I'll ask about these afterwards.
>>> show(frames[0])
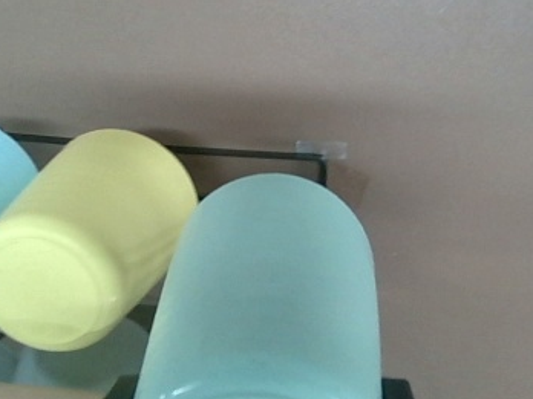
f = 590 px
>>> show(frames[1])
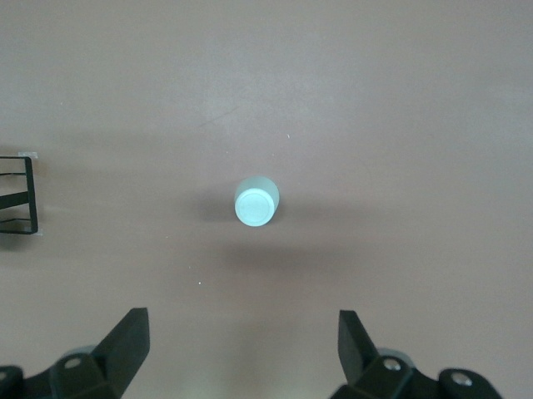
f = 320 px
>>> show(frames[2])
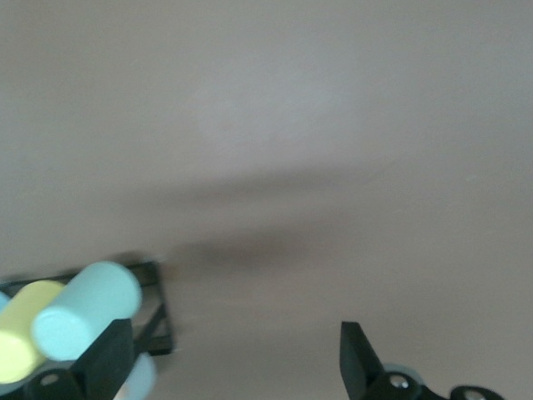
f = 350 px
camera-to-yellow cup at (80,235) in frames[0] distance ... 212 mm.
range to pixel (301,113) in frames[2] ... 442 mm.
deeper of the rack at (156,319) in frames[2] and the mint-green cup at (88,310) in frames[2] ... The rack.
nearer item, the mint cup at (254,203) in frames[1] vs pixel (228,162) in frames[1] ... The mint cup at (254,203) in frames[1].
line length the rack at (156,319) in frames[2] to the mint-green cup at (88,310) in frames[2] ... 137 mm.
